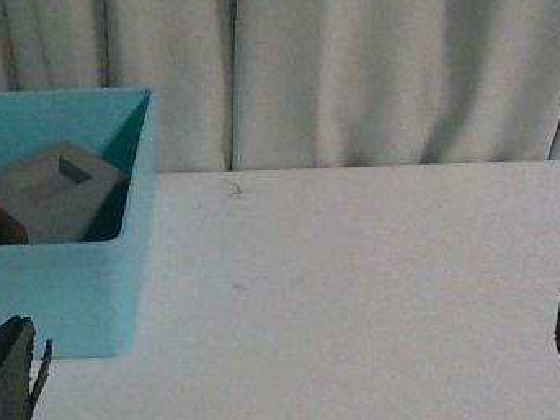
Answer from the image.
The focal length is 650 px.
how far away is the spot at pixel [423, 208] from the camera in this shot -> 60.2 cm
What is the depth value of the spot at pixel [118, 355]? -> 44.3 cm
Is the spot at pixel [443, 335] nearer than 20 cm to the camera or not? -> No
How far from the camera would you say the spot at pixel [258, 397] is? -> 42.1 cm
